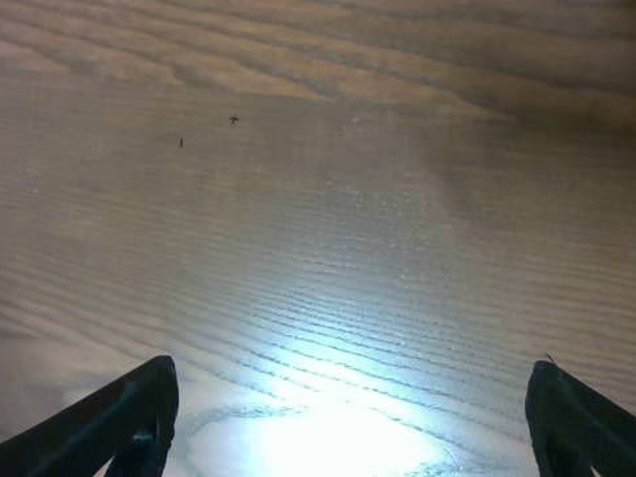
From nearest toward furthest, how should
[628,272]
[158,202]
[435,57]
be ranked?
[628,272]
[435,57]
[158,202]

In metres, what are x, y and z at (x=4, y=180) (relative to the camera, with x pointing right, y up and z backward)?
(-0.219, 0.041, -0.318)

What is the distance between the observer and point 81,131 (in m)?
0.30

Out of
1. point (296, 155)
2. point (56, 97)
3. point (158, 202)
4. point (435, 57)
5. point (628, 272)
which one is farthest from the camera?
point (56, 97)

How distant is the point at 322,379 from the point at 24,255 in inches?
8.91

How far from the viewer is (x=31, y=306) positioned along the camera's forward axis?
1.020 feet

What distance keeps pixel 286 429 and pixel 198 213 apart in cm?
14.1

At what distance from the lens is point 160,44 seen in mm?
281

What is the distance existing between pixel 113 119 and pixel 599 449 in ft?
1.02

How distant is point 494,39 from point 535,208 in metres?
0.09

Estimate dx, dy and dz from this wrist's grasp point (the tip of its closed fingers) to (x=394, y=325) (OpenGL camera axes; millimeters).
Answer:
(35, -14, -143)

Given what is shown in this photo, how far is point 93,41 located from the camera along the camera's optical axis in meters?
0.30

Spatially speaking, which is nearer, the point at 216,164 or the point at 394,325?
the point at 394,325

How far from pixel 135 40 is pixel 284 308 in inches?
7.79

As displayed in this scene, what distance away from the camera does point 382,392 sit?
0.785 feet

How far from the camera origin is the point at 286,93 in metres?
0.26

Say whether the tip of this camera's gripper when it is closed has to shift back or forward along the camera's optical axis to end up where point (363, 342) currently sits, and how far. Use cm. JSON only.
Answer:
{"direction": "forward", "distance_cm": 14.8}

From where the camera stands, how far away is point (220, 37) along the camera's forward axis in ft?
0.88

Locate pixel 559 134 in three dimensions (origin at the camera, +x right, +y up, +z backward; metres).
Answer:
(0.125, 0.054, -0.212)

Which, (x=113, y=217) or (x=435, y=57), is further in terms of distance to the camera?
(x=113, y=217)

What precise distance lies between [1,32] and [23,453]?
1.189 feet

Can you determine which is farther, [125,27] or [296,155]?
[125,27]

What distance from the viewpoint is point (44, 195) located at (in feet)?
1.01

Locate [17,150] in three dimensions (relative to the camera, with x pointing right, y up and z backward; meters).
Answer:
(-0.208, 0.061, -0.314)

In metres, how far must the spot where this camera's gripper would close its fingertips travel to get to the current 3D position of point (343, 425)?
0.17

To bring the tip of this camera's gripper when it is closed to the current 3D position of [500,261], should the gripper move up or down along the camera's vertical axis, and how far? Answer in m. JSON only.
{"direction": "up", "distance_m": 0.022}

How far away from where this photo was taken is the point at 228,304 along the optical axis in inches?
10.51
